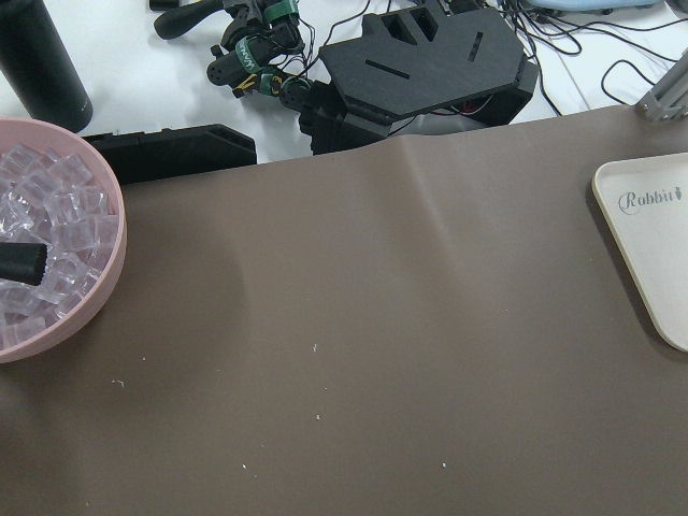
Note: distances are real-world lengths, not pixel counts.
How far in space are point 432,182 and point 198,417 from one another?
325 millimetres

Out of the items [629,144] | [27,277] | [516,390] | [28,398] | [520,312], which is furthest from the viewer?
[629,144]

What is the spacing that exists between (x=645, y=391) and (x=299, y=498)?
1.092 feet

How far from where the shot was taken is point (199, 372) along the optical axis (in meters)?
0.43

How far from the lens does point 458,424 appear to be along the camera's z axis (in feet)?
1.43

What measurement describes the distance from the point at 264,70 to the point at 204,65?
102 mm

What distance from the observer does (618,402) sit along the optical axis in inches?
18.15

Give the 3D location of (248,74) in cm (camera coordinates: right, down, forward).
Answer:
(-12.0, -23.5, 63.0)

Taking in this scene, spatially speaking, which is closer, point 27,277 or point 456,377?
point 27,277

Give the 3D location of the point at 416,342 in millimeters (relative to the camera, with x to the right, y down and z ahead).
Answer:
(66, 75, 461)

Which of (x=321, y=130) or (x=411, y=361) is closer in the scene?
(x=411, y=361)

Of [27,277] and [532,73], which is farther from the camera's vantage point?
[532,73]

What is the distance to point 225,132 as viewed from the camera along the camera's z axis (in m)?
0.48

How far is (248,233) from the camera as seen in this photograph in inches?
19.03

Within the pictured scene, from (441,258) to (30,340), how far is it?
0.35 metres

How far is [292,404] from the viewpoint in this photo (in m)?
0.43

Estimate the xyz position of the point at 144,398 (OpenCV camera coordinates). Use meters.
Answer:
(-0.165, 0.114, 0.413)

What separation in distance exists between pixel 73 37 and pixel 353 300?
21.80 inches

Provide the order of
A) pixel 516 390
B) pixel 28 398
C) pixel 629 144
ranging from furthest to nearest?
1. pixel 629 144
2. pixel 516 390
3. pixel 28 398

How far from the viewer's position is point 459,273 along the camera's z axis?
494 mm

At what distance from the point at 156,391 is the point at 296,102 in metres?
0.37

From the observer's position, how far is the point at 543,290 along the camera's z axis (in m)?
0.50

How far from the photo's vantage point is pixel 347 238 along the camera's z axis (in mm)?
494
